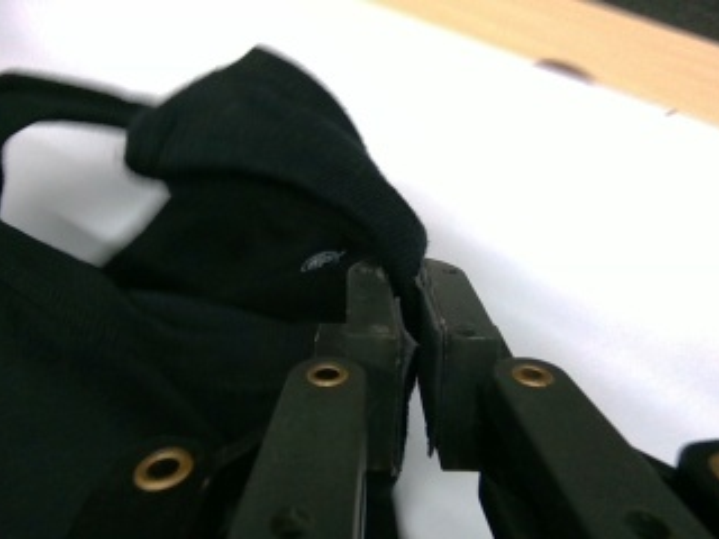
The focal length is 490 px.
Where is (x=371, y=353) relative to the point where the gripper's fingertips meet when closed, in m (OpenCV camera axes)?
(-0.007, 0.007, -0.033)

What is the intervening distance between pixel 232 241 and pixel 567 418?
15.2 cm

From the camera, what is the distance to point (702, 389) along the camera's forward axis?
0.176 meters

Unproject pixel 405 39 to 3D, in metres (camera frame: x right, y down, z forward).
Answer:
(0.024, -0.122, 0.257)

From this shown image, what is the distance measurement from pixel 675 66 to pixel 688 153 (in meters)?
0.092

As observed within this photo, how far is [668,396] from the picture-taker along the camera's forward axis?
17.5 cm

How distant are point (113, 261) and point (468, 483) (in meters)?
0.156

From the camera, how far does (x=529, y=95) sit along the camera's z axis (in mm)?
239

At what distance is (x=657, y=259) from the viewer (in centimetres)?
19.9

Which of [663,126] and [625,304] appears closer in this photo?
[625,304]

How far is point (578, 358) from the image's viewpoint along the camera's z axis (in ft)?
0.596

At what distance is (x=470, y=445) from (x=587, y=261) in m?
0.146

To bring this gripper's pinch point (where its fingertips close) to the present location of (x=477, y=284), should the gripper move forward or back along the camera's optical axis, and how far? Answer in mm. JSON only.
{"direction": "forward", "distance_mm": 83}

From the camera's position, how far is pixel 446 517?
15.9 cm

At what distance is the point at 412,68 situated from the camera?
0.813 ft

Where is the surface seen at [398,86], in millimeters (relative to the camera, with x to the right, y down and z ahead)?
(20, -91, 242)

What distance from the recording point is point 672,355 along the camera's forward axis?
182 millimetres

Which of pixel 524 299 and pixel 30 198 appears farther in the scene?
pixel 30 198

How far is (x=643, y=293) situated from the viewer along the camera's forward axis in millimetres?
193

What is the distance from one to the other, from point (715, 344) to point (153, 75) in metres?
0.279

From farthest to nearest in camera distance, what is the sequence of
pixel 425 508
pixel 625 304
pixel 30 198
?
pixel 30 198, pixel 625 304, pixel 425 508

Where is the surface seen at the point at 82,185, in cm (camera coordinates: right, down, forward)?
(-12.4, -3.8, 21.7)

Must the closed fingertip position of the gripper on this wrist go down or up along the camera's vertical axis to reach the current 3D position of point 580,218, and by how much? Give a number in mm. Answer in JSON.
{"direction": "up", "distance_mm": 28}

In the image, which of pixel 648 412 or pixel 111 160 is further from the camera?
pixel 111 160

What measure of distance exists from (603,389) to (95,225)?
0.213 m

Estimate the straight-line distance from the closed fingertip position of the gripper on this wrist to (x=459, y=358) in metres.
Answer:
0.037

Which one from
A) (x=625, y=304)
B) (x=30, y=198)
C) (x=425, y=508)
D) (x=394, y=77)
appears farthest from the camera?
(x=394, y=77)
